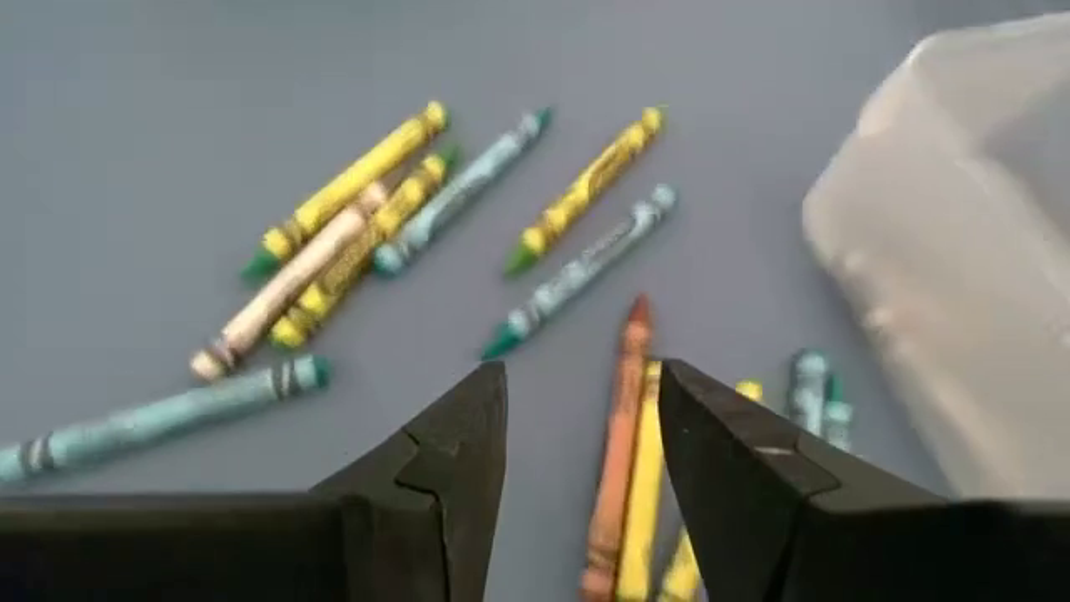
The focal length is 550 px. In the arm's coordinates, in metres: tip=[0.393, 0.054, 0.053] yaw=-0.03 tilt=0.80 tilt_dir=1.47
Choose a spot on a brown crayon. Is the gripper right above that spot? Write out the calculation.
Brown crayon: pixel (611, 507)
Spot straight below the gripper: (555, 443)
Offset right in the image ≈ 0.015 m
Offset up in the image ≈ -0.019 m
Image right, in the arm's axes = (cos(yaw), sin(yaw)) = (cos(-0.03), sin(-0.03)) = (1.000, -0.030)
Image up, in the arm's axes = (-sin(yaw), cos(yaw)) = (0.030, 1.000)
Move = offset right · image right + offset up · image up = 0.015 · (1.000, -0.030) + (-0.019) · (0.030, 1.000) = (0.014, -0.019) m
New position = tip + move = (0.393, 0.054) + (0.014, -0.019) = (0.407, 0.035) m
Length of the move = √(0.014² + (-0.019)²) = 0.024 m
Lined up (within 0.02 m)? 0.024 ≥ 0.02, so no
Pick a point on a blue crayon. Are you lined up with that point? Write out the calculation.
Blue crayon: pixel (395, 253)
Spot straight below the gripper: (555, 443)
Offset right in the image ≈ -0.052 m
Offset up in the image ≈ 0.056 m
Image right, in the arm's axes = (cos(yaw), sin(yaw)) = (cos(-0.03), sin(-0.03)) = (1.000, -0.030)
Image up, in the arm's axes = (-sin(yaw), cos(yaw)) = (0.030, 1.000)
Move = offset right · image right + offset up · image up = -0.052 · (1.000, -0.030) + 0.056 · (0.030, 1.000) = (-0.050, 0.058) m
New position = tip + move = (0.393, 0.054) + (-0.050, 0.058) = (0.343, 0.112) m
Length of the move = √((-0.050)² + 0.058²) = 0.077 m
Lined up (within 0.02 m)? 0.077 ≥ 0.02, so no
